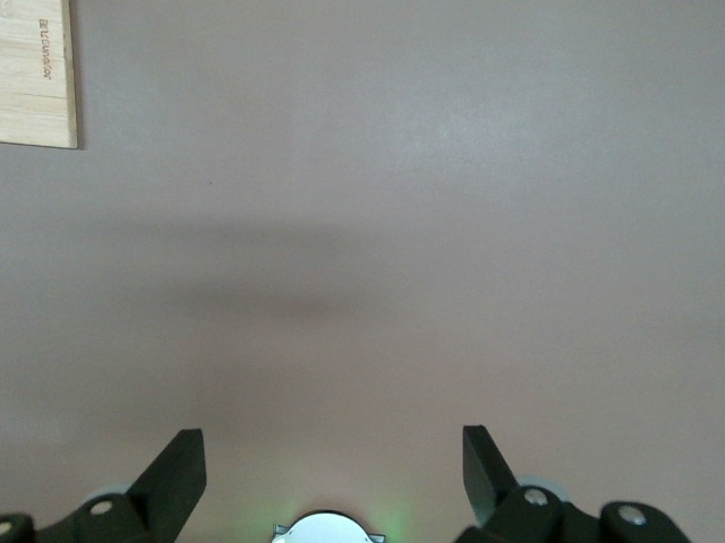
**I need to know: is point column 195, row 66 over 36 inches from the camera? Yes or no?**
no

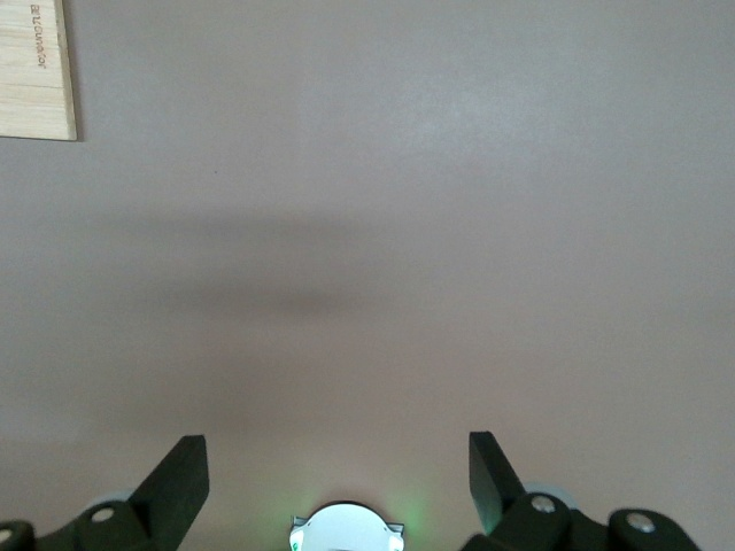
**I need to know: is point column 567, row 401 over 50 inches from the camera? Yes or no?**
no

